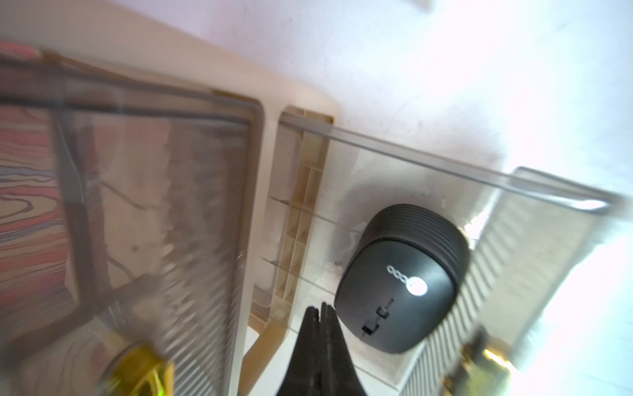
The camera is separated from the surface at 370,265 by 0.128 meters.
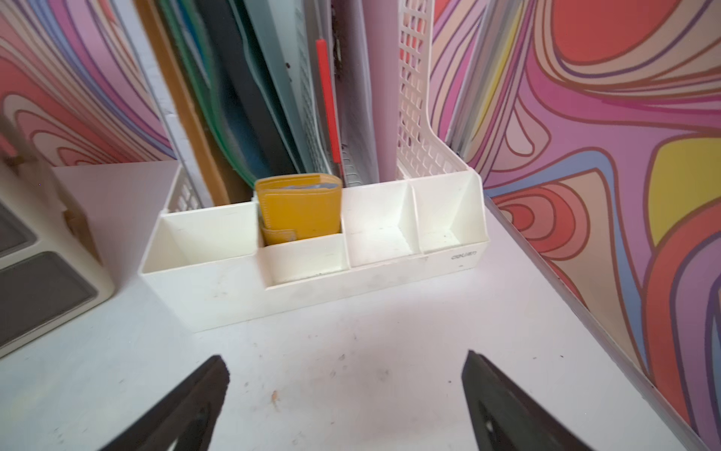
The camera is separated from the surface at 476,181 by 0.297 meters.
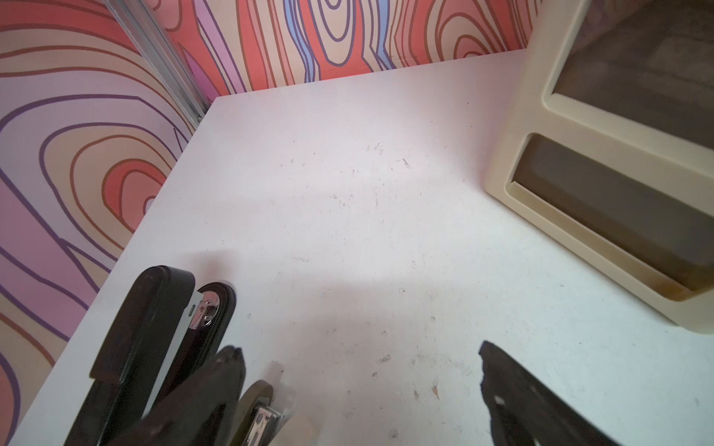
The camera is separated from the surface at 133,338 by 0.147 meters.
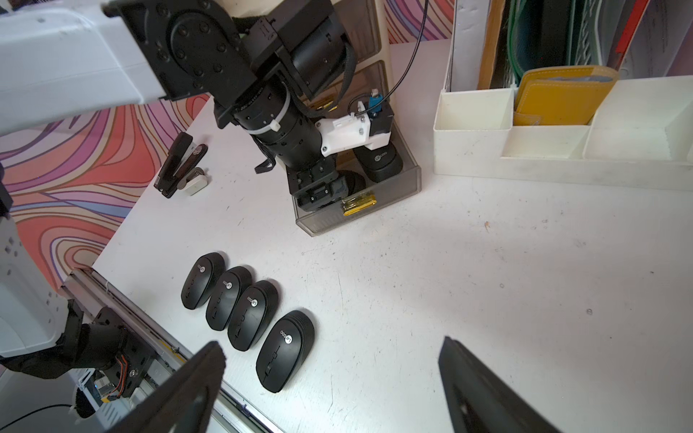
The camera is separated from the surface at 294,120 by 0.265 meters.
